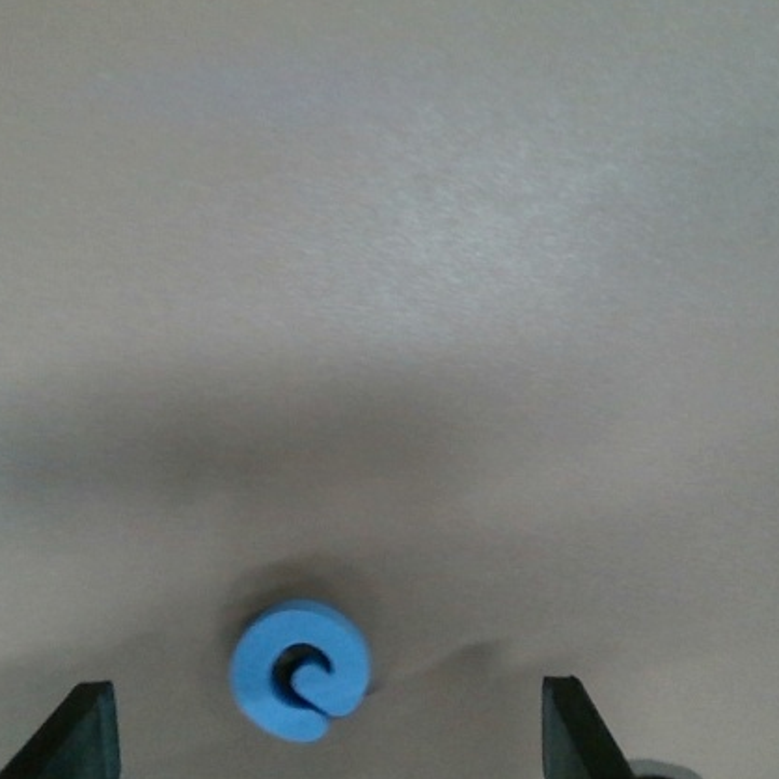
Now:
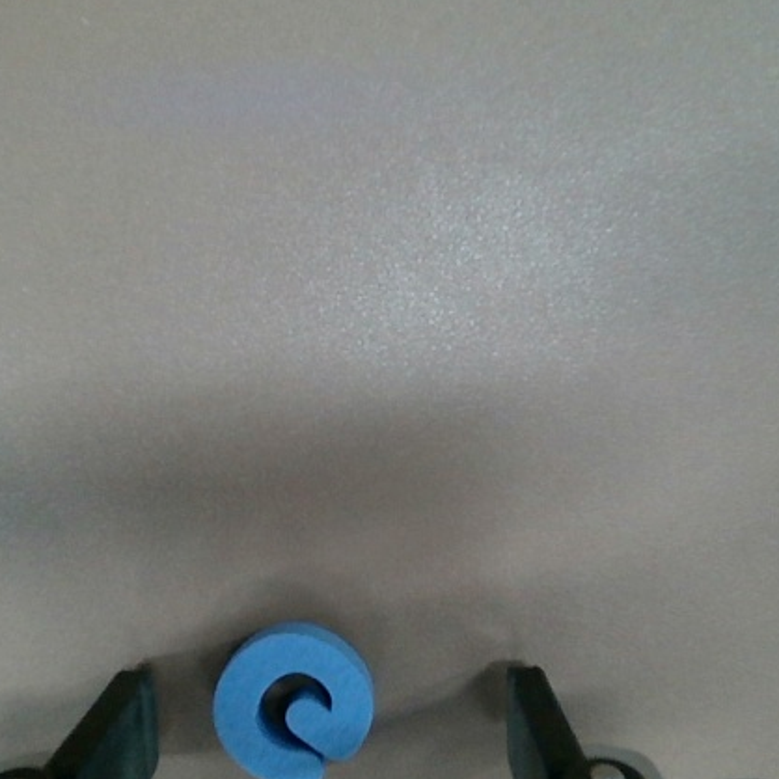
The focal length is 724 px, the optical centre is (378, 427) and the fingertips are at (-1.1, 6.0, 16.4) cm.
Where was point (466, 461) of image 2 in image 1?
[462, 430]
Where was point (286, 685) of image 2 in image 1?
[293, 653]
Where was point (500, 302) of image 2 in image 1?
[492, 275]
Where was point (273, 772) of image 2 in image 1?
[282, 727]
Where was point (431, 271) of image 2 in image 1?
[425, 248]
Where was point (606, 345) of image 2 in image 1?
[597, 312]
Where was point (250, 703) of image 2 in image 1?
[261, 669]
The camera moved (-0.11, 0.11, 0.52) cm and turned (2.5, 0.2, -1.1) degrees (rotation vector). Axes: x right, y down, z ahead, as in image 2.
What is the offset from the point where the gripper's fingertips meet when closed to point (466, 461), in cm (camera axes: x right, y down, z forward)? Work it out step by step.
Same point in image 1: (462, 430)
Lens distortion: small
Corrected for the turn = (462, 430) rotated by (-2.5, -0.2, 1.1) degrees = (459, 463)
Shift in x = 459 - 466 = -7 px, too small to triangulate
Depth by eye ≈ 14.8 cm
Right of the camera = (x - centre x) * depth / focal length = (466 - 378) * 14.8 / 724 = 1.8 cm
Down from the camera = (y - centre y) * depth / focal length = (461 - 427) * 14.8 / 724 = 0.7 cm
Offset = (right, down, depth) - fingertips = (1.8, 0.7, 14.8) - (-1.1, 6.0, 16.4) = (2.9, -5.3, -1.6) cm
If I closed now, would that point be between the fingertips? no
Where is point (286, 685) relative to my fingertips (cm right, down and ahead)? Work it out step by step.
Same point in image 1: (293, 653)
Lens distortion: small
Corrected for the turn = (293, 653) rotated by (-2.5, -0.2, 1.1) degrees = (284, 687)
Shift in x = 284 - 286 = -2 px, too small to triangulate
Depth by eye ≈ 15.0 cm
Right of the camera = (x - centre x) * depth / focal length = (286 - 378) * 15.0 / 724 = -1.9 cm
Down from the camera = (y - centre y) * depth / focal length = (685 - 427) * 15.0 / 724 = 5.3 cm
Offset = (right, down, depth) - fingertips = (-1.9, 5.3, 15.0) - (-1.1, 6.0, 16.4) = (-0.8, -0.7, -1.4) cm
If I closed now, would that point be between the fingertips? yes
